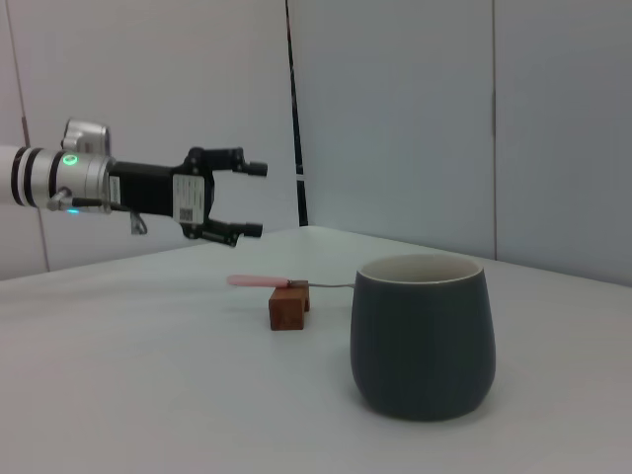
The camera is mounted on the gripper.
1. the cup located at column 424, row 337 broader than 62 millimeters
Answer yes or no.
yes
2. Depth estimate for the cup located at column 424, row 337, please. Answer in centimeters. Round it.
37
